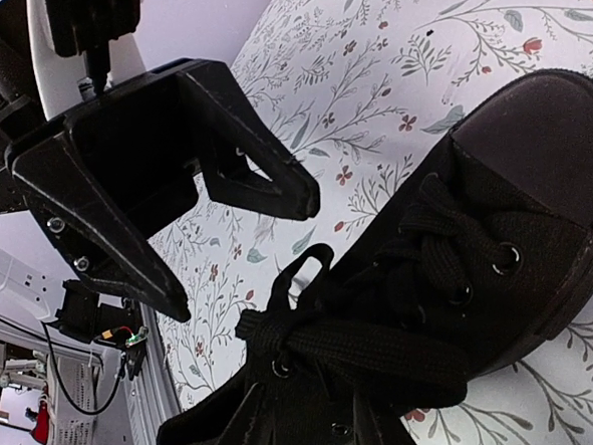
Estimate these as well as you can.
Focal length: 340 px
Distance between end-effector fingertips and the shoe near [495, 242] in mm? 68 mm.
